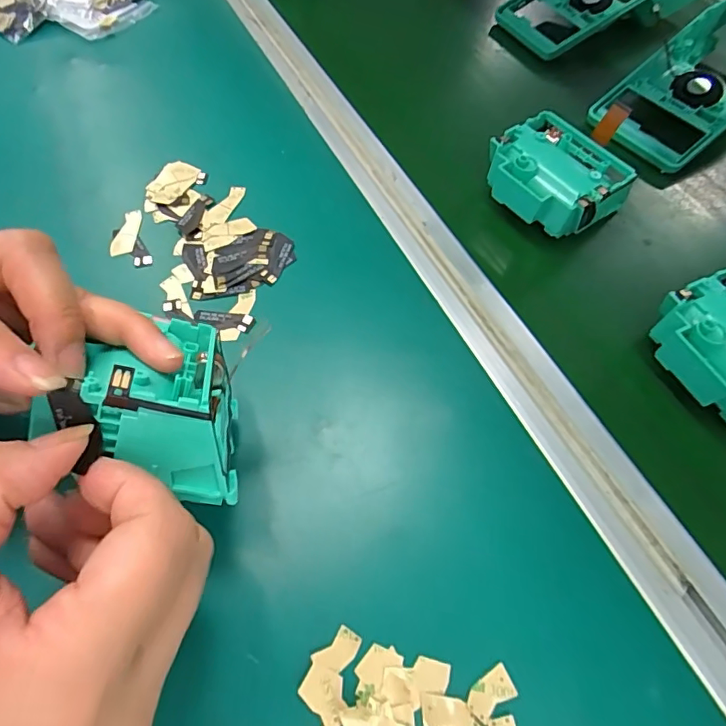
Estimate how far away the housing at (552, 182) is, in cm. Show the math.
Edges: (493, 138), (607, 218)
Physical size ≈ 9.0 cm
Size in pixels = √((607 − 493)² + (218 − 138)²) = 139 px
Focal length ≈ 500 px
Depth = focal length × physical size / size in pixels = 500 × 9.0 / 139 = 32.4 cm
